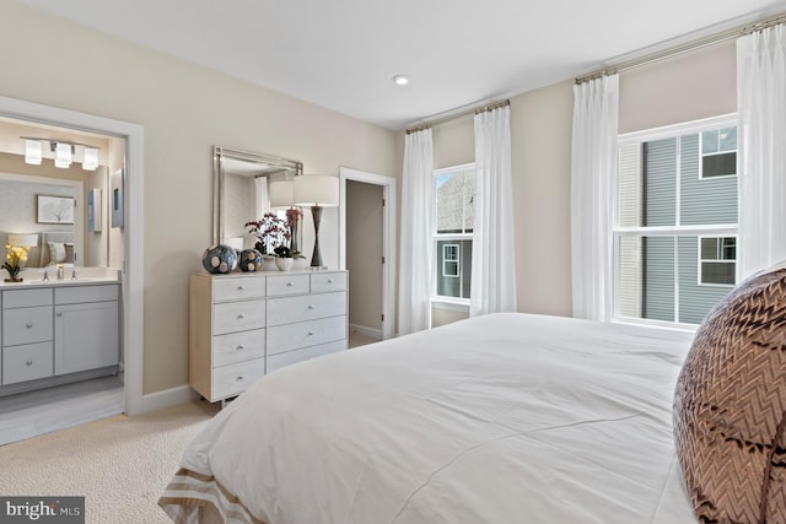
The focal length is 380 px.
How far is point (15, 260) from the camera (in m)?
3.424
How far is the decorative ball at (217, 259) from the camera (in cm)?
285.4
